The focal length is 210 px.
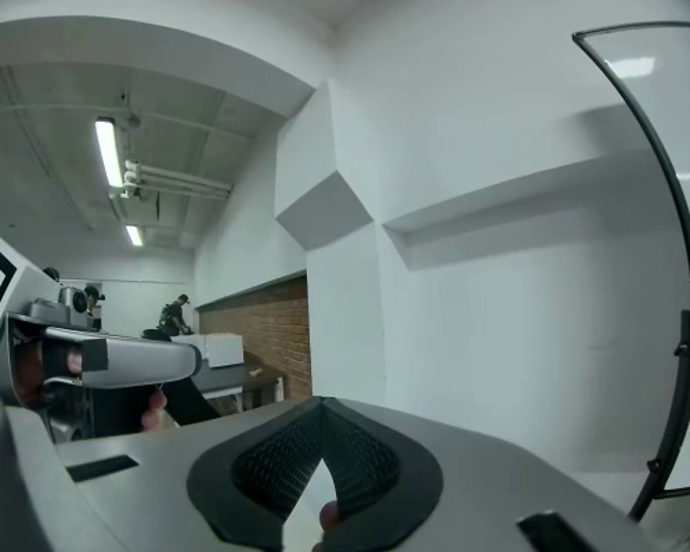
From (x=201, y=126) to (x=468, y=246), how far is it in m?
2.529

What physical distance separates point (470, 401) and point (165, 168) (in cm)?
389.5

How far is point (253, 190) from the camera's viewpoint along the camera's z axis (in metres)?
1.779

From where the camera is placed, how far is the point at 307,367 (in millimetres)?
1230

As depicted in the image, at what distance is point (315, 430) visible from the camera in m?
0.089

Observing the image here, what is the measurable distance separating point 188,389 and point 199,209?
3.550 meters

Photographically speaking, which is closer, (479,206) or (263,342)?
(479,206)

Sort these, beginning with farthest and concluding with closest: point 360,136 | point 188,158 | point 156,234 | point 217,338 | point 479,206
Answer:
1. point 156,234
2. point 188,158
3. point 217,338
4. point 360,136
5. point 479,206

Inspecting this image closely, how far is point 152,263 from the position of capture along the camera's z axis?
4176mm

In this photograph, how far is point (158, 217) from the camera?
2.875m

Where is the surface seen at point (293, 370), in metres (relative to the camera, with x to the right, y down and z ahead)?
(-0.356, 0.659, 1.348)

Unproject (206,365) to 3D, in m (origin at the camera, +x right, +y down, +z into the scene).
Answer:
(-1.209, 0.774, 1.507)

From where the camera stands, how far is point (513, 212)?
1.780ft

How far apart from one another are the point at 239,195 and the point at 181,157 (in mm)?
1213

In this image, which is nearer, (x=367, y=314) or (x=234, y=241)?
(x=367, y=314)

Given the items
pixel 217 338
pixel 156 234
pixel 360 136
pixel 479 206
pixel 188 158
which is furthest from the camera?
pixel 156 234

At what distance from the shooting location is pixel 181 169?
236.6 centimetres

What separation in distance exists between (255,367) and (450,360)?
4.908 ft

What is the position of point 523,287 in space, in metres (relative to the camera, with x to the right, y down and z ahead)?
(0.521, 0.022, 0.513)

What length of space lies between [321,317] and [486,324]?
0.607 m

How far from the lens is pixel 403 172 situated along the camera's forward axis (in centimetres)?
65.5

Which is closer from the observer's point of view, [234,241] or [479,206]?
[479,206]

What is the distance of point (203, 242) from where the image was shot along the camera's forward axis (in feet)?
12.044
